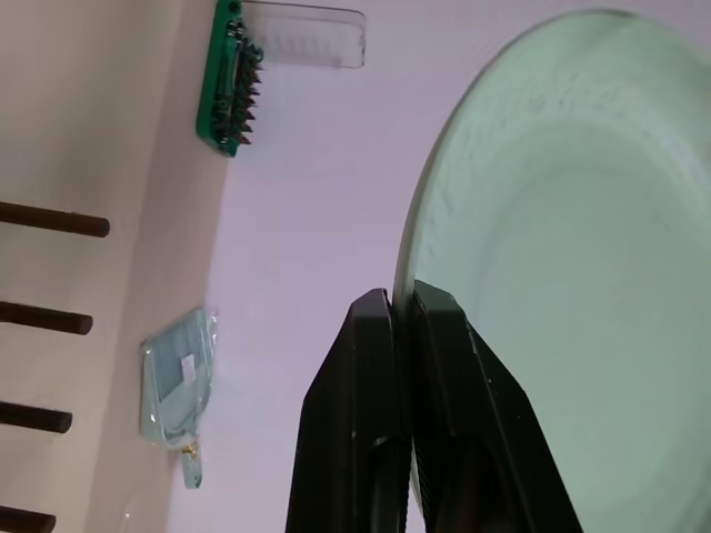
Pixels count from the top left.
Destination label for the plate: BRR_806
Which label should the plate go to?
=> The plate should go to BRR_806.
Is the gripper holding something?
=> Yes, it is.
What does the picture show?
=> A black gripper holds the edge of a pale green plate over a light surface, with a green holder of small bits, a clear plastic case, a pale blue item in clear wrapping and several brown rods nearby.
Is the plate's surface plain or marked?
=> It is mostly plain pale green, with some faint darker marks near the rim.
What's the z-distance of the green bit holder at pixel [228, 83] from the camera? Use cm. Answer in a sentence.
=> Its depth is about 46.1 cm.
